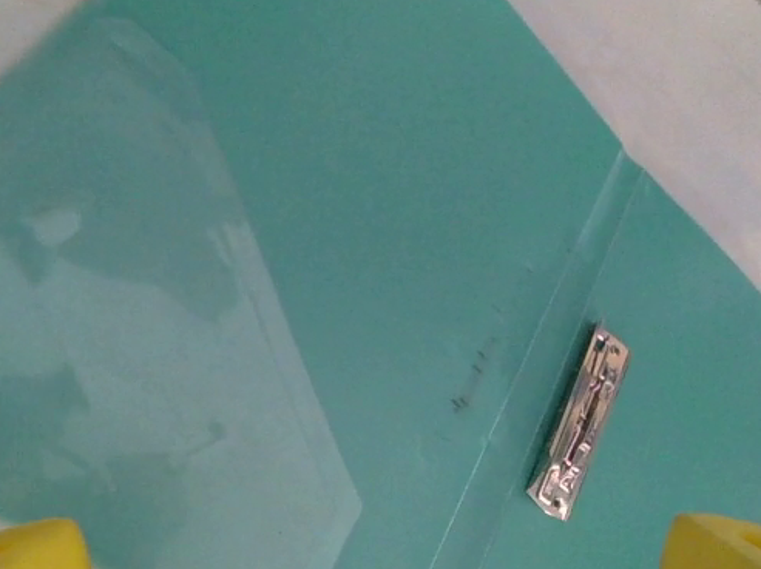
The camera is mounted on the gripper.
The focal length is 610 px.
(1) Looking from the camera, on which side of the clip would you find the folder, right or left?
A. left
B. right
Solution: A. left
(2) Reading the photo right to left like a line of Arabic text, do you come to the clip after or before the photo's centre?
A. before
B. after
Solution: A. before
